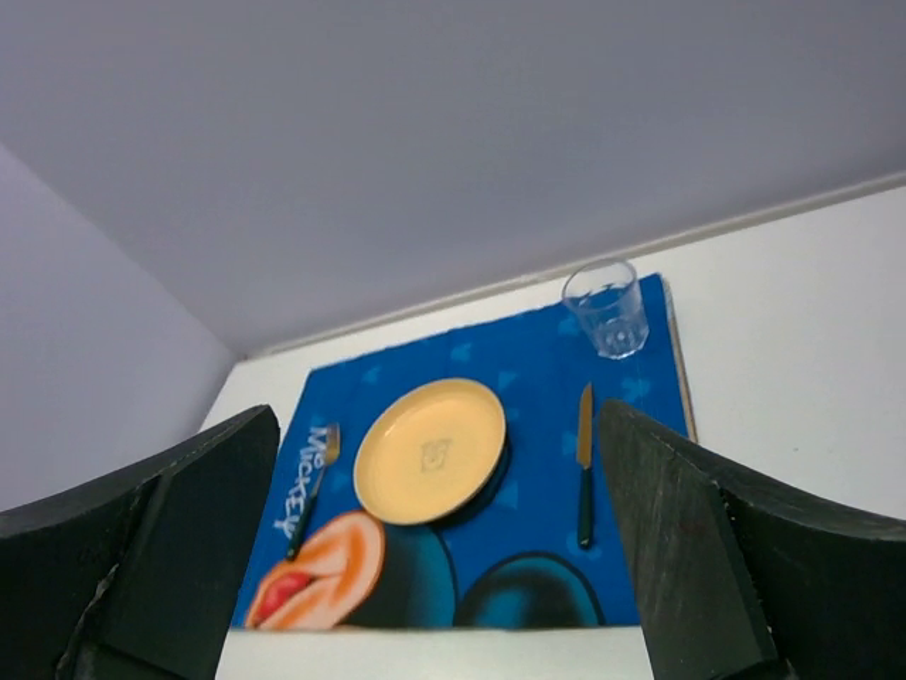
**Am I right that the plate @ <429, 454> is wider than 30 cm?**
No.

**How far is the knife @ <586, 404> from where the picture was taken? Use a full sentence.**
Looking through the camera, the knife @ <586, 404> is about 61.9 cm away.

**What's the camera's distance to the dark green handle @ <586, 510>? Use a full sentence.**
The depth of the dark green handle @ <586, 510> is 52.9 cm.

